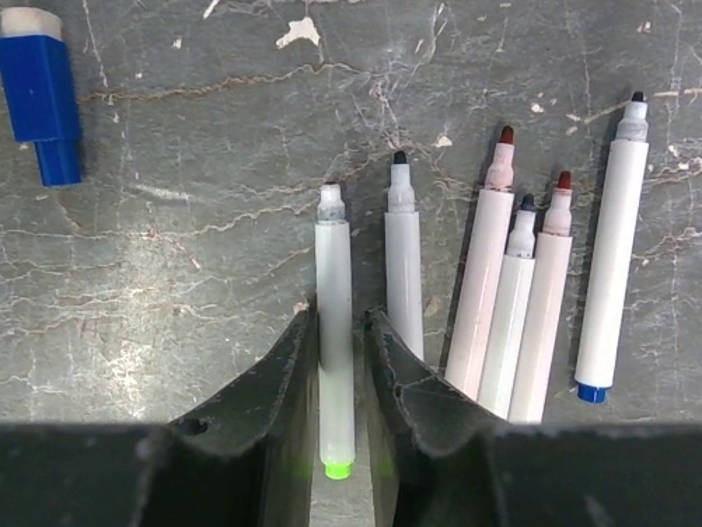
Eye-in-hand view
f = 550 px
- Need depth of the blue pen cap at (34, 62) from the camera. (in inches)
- 4.9 in.
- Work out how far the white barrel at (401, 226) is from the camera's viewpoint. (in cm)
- 14.2 cm.
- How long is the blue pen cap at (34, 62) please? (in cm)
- 3.4 cm.
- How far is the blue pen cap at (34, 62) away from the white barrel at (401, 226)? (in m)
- 0.095 m.
